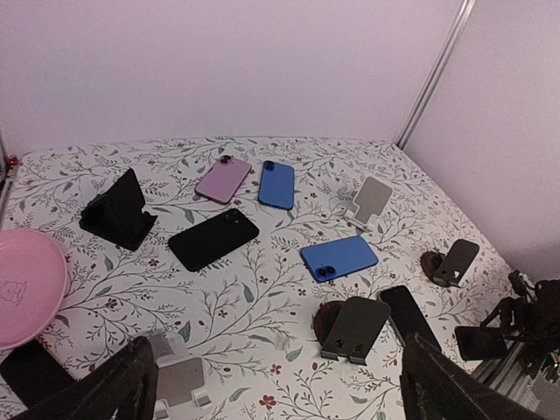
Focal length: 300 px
Q: How far is pixel (332,187) away from pixel (438,156) in cm?
A: 48.0 cm
Q: What depth does the camera see pixel (99,170) at in cm?
A: 51.3 cm
Q: Say how far pixel (285,196) is from pixel (373,183). Measure in cm.
A: 17.7 cm
Q: How far into the scene is pixel (285,196), counting from the camera in cm?
A: 59.7 cm
Q: For this image, determine the depth of pixel (368,105). Measure in cm.
A: 84.4 cm
Q: Between pixel (438,156) and pixel (373,183), which is further from where the shot was taken?
A: Pixel (438,156)
